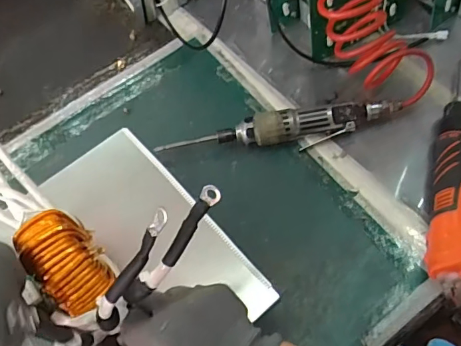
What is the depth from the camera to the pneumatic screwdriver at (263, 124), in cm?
58.4
